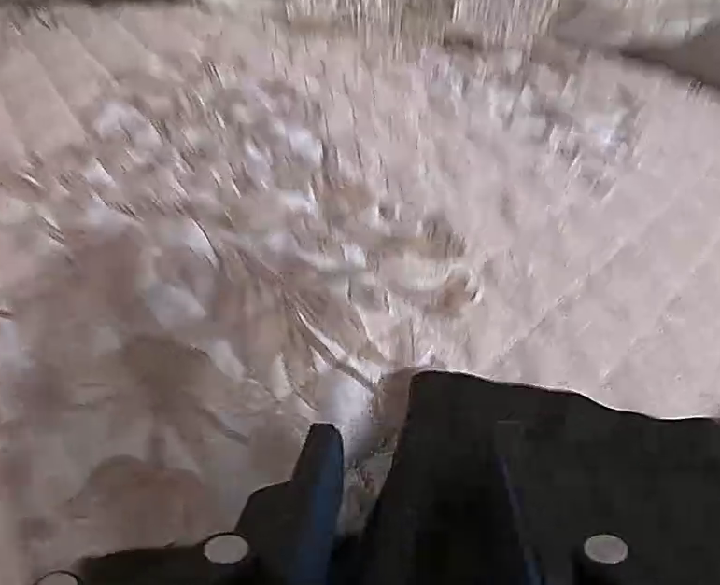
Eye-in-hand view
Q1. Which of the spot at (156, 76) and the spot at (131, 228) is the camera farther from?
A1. the spot at (156, 76)

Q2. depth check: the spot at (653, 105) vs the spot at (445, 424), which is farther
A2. the spot at (653, 105)

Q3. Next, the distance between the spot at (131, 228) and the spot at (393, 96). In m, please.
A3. approx. 0.146 m

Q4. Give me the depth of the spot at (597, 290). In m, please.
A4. approx. 0.207 m

